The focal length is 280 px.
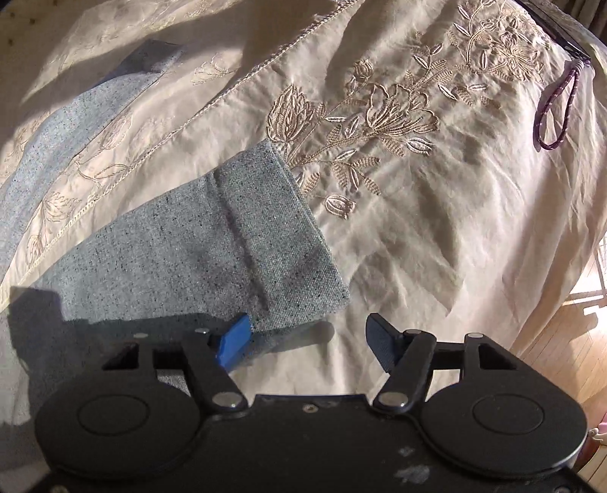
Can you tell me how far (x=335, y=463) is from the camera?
0.130ft

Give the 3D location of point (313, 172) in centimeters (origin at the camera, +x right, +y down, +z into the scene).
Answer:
(0.2, -5.8, 19.9)

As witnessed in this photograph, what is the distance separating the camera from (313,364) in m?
0.167

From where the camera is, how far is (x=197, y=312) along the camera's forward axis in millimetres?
177

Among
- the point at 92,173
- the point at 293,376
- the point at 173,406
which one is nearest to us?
the point at 173,406

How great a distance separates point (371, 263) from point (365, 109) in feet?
0.398

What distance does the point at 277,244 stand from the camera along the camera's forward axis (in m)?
0.184

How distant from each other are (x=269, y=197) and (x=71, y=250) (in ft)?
0.649

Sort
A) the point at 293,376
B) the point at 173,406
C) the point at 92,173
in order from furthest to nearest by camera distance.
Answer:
the point at 92,173
the point at 293,376
the point at 173,406

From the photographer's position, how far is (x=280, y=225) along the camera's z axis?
0.612 ft

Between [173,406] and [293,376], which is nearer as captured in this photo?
[173,406]

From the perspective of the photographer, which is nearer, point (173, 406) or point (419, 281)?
point (173, 406)

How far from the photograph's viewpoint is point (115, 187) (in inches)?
8.15

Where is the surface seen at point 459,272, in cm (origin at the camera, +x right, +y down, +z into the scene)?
(10.4, 1.5, 17.5)

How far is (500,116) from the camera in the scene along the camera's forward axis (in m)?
0.176

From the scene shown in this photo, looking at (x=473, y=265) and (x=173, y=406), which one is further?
(x=473, y=265)

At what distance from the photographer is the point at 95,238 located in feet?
0.628

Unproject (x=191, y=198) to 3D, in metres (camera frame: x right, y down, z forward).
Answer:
(-0.090, -0.041, 0.197)

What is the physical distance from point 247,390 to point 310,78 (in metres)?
0.245

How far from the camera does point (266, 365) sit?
167mm

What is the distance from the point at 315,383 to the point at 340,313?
0.048 m

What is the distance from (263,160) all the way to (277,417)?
0.179 m

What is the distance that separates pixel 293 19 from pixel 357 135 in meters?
0.193
